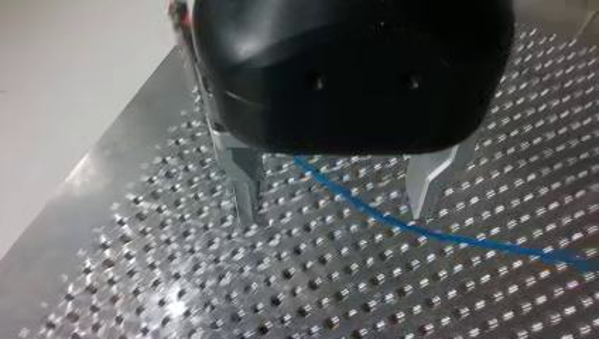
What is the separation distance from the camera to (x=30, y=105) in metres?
0.375

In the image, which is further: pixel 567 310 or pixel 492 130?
pixel 492 130

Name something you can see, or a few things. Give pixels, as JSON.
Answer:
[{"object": "cable", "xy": [363, 206]}]

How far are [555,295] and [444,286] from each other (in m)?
0.078

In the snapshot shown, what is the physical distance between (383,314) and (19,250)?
260 millimetres

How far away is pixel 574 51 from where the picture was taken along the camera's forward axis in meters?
0.430

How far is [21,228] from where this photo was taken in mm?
315

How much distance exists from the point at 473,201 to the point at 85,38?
1.272 ft

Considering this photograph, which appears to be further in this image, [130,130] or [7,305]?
[130,130]

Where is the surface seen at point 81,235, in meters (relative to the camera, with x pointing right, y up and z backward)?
(-0.161, -0.041, -0.314)

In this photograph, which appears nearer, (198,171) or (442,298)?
(442,298)

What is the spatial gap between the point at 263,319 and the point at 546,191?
9.63 inches

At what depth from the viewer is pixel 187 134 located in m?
0.363

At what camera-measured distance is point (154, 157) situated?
0.350 m

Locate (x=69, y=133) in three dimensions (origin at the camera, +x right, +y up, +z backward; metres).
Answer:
(-0.195, 0.038, -0.361)

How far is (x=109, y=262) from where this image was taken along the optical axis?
30.5 cm

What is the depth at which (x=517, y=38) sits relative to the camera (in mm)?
437

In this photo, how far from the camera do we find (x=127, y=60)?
407mm
